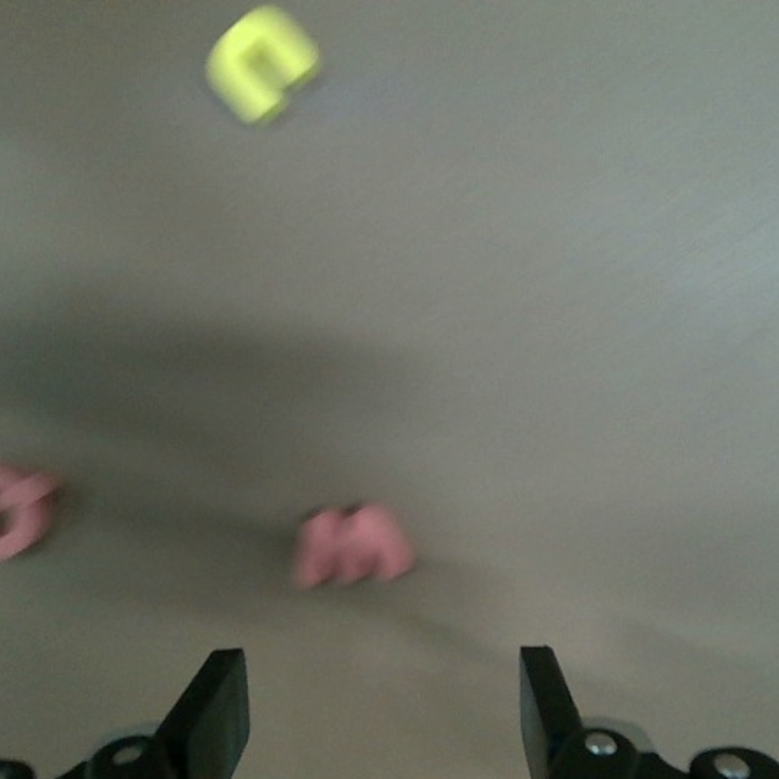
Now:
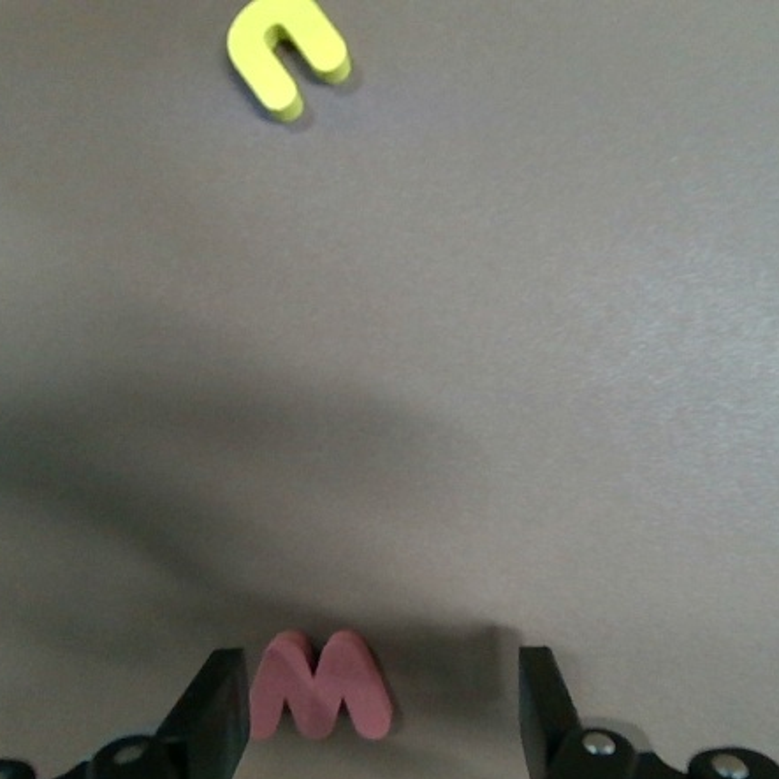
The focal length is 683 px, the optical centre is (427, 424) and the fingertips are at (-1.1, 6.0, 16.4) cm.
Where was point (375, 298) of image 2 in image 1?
[344, 258]
